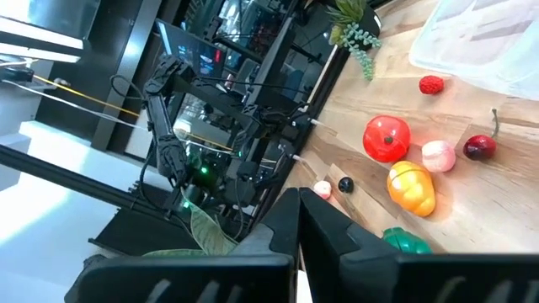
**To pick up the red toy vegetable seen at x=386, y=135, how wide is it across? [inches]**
2.2

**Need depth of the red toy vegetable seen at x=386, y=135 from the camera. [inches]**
13.2

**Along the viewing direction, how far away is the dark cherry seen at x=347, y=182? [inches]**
16.8

